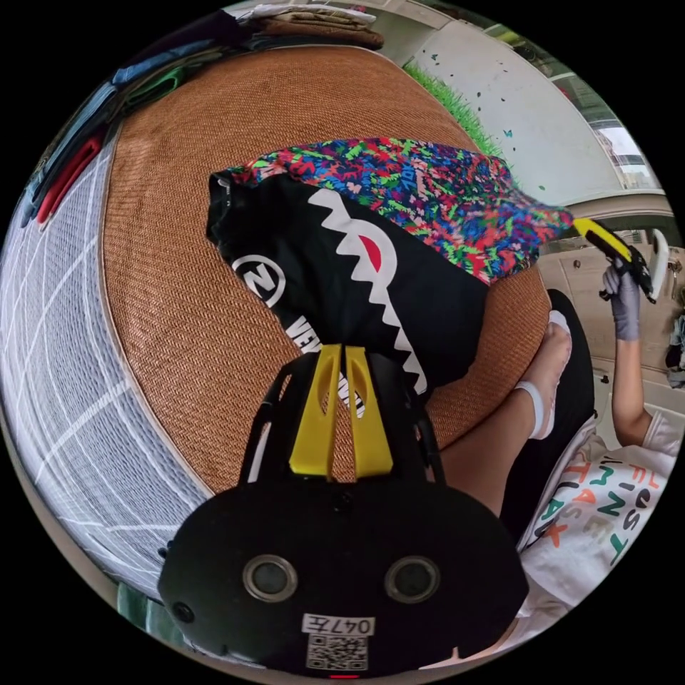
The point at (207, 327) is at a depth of 10.0 inches.
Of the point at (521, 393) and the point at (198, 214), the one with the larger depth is the point at (521, 393).
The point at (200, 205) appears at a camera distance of 8.9 inches.
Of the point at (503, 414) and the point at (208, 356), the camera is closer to the point at (208, 356).
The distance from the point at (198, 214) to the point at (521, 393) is 31.8 inches.
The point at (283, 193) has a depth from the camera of 9.8 inches.
